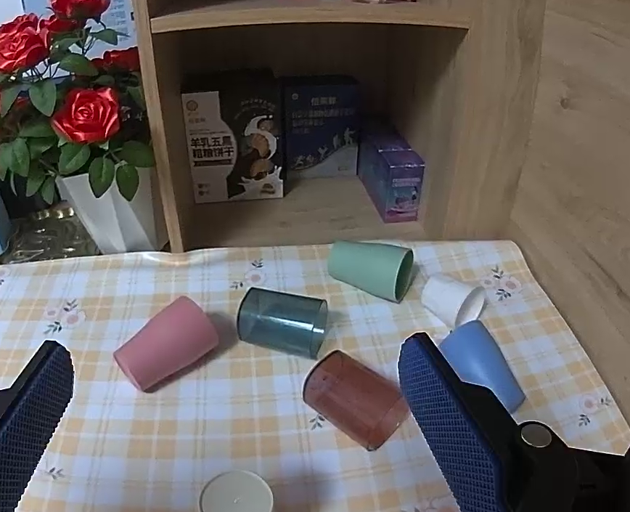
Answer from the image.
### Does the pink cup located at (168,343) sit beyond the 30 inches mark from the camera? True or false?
false

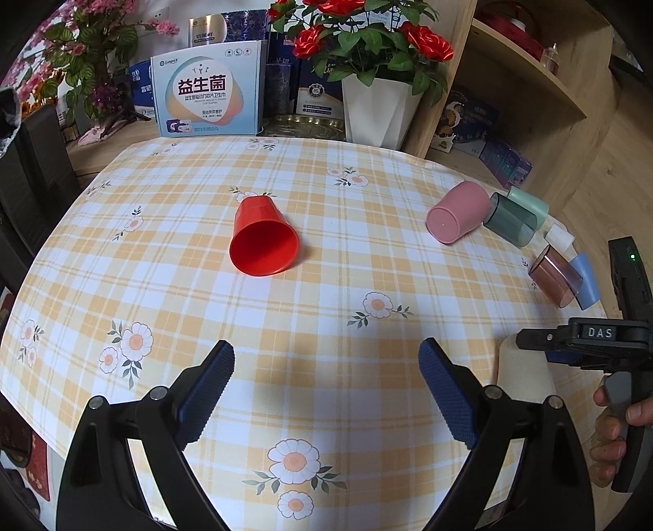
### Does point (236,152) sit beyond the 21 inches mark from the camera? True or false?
false

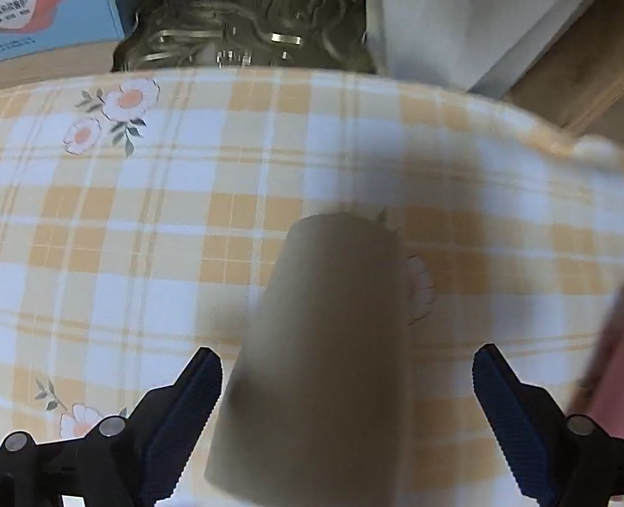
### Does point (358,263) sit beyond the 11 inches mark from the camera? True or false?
false

